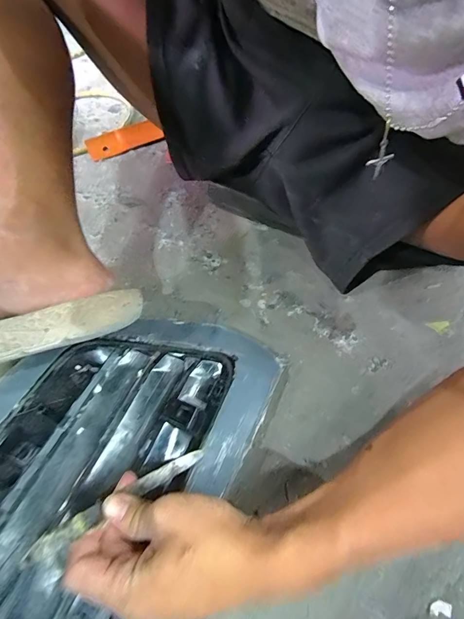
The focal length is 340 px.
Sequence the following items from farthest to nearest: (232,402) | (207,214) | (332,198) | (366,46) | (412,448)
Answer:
(207,214), (332,198), (232,402), (412,448), (366,46)

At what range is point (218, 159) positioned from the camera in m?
0.42

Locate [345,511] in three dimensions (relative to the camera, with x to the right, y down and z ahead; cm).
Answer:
(6.8, 12.1, 20.4)

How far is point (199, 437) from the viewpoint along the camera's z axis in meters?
0.32

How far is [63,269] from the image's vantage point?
33.8 cm

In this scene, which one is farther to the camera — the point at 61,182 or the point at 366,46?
the point at 61,182

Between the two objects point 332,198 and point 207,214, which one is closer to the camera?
point 332,198

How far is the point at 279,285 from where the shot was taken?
43.4 cm

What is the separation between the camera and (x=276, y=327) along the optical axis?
1.329ft

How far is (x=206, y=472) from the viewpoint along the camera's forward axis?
303mm

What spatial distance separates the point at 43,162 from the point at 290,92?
0.846 ft

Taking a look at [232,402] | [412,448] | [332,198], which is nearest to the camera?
[412,448]

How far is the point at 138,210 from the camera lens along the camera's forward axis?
0.52m

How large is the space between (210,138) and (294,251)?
176mm

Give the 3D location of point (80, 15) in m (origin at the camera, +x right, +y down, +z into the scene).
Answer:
(-0.158, -0.306, 0.354)

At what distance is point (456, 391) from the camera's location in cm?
21.8

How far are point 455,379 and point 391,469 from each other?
3.02 inches

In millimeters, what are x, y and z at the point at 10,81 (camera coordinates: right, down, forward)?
(-207, -213, 318)

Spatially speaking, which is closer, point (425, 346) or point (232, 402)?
point (232, 402)

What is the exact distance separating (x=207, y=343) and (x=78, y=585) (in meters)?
0.22

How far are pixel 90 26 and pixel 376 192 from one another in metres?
0.35

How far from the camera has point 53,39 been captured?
35.4 cm

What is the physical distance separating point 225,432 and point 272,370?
0.257 ft
